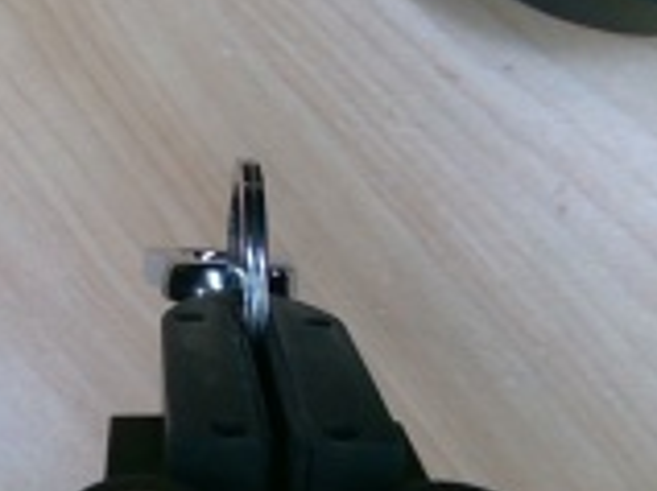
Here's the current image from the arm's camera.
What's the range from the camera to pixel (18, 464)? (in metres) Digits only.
0.208

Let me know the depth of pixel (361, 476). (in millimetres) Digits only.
79

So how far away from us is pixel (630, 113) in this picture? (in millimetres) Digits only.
231

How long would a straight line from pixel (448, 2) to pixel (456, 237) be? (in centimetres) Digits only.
5.5

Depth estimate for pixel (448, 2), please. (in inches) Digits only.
8.8

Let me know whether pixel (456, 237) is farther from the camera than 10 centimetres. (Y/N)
Y

